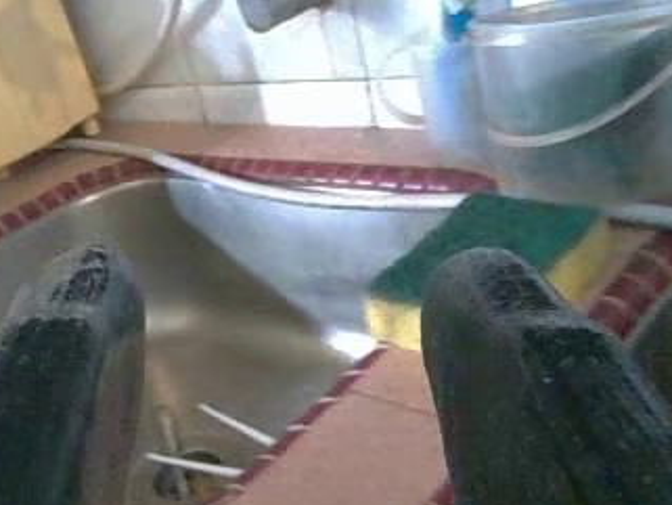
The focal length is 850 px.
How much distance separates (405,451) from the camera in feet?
1.022

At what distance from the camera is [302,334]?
66.6 centimetres

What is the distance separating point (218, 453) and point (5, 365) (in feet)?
1.810

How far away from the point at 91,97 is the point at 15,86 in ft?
0.282

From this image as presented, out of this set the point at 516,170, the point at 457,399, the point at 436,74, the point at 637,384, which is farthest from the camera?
the point at 436,74

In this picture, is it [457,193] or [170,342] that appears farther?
[170,342]

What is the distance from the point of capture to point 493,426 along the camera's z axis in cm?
8.3

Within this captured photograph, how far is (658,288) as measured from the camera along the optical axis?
38.5 centimetres

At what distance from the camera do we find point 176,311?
2.391 ft

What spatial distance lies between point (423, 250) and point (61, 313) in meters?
0.321

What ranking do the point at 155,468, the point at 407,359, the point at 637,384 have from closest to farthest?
the point at 637,384 < the point at 407,359 < the point at 155,468

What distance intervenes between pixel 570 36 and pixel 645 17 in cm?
3.2

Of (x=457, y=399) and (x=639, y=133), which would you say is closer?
(x=457, y=399)

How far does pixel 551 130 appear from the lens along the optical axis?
1.356 feet

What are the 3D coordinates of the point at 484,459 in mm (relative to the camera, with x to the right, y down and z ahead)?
(14, 20, 85)

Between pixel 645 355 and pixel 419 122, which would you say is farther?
pixel 419 122

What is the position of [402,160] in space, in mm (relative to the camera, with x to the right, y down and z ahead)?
(43, -61, 569)

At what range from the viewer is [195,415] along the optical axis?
0.648 meters

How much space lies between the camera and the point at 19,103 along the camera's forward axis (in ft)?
2.368

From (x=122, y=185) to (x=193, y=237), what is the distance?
76mm

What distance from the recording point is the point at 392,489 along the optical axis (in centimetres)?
29.5

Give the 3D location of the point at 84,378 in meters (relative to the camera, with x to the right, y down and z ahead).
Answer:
(-0.021, 0.011, 0.069)
